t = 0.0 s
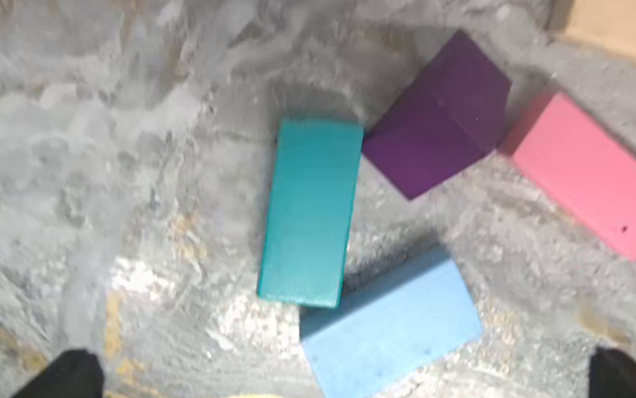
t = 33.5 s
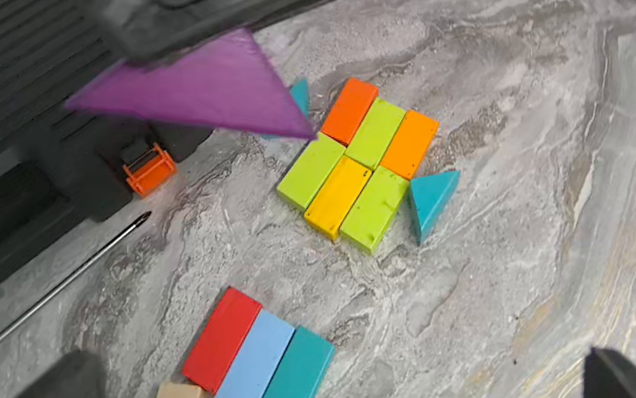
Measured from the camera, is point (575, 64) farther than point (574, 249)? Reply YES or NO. YES
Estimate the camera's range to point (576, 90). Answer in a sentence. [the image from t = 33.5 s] The camera sees point (576, 90) at a depth of 17.7in.
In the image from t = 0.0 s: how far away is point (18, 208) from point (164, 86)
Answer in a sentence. The straight-line distance between point (164, 86) and point (18, 208) is 2.6in.
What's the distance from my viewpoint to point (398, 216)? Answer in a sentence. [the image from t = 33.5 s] Along the camera's viewing axis, point (398, 216) is 16.7in out.
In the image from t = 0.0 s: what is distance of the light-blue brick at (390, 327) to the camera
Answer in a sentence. The light-blue brick at (390, 327) sits 7.7in from the camera.
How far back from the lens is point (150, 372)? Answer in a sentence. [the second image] Point (150, 372) is at a depth of 16.0in.
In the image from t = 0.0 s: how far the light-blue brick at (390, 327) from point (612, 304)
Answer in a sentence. Between the light-blue brick at (390, 327) and point (612, 304), the distance is 3.6in.
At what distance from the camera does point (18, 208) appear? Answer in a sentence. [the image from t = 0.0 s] Point (18, 208) has a depth from the camera of 7.8in.
